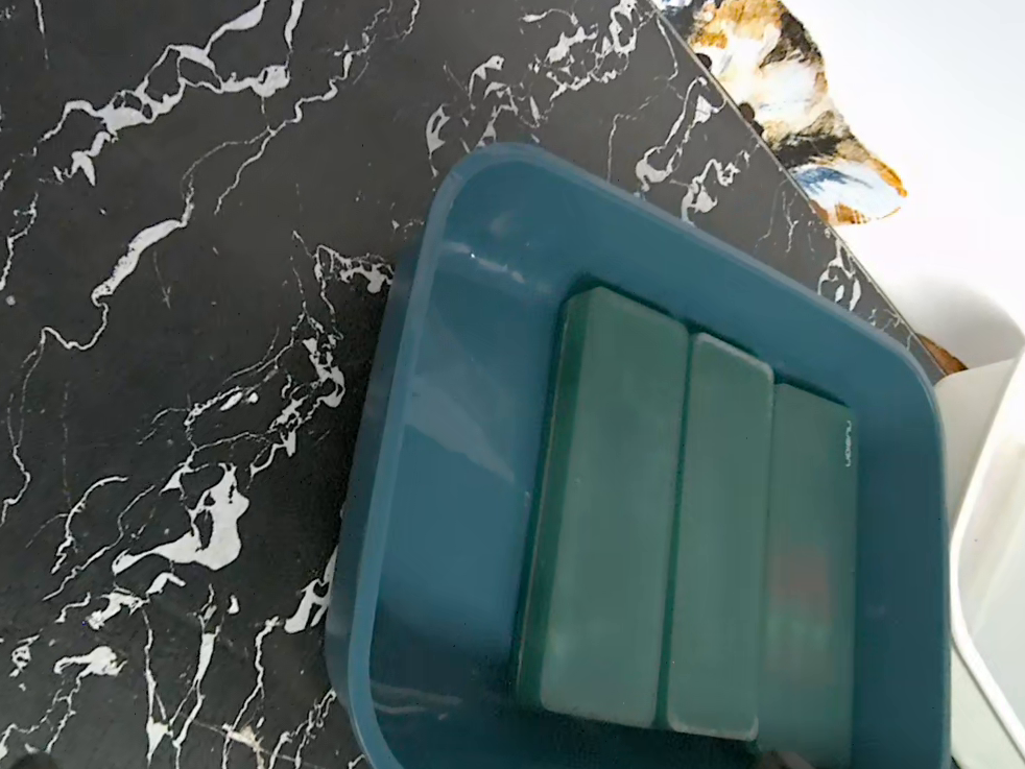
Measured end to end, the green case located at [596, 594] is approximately 19.2 centimetres.
